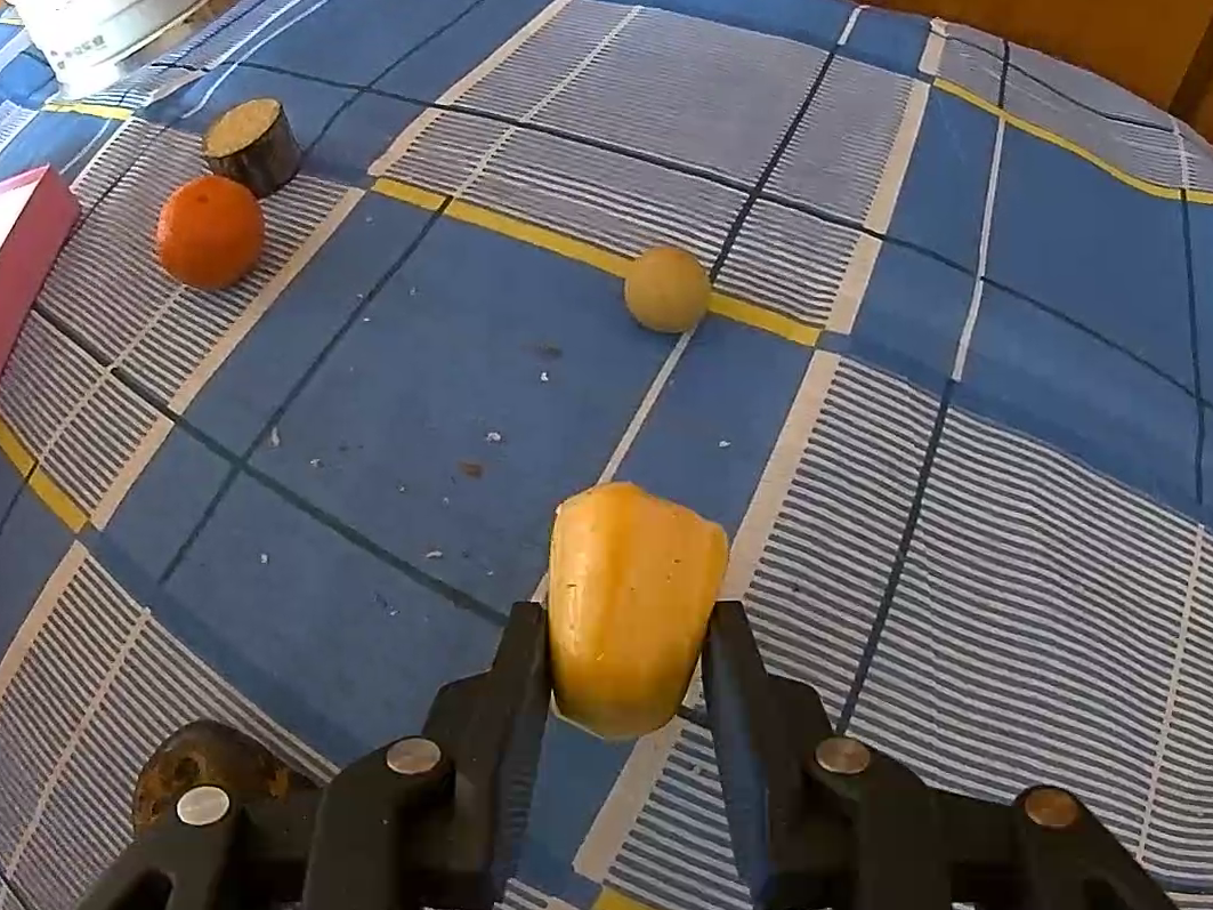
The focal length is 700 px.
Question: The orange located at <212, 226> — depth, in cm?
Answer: In camera coordinates, the orange located at <212, 226> has a depth of 19.0 cm.

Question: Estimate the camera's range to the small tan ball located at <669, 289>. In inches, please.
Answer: The small tan ball located at <669, 289> sits 7.4 in from the camera.

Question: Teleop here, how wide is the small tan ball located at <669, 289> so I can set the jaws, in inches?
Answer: To grasp the small tan ball located at <669, 289>, the gripper must open about 0.9 in.

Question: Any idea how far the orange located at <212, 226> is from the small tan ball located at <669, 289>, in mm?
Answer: The orange located at <212, 226> and the small tan ball located at <669, 289> sit about 147 mm from each other.

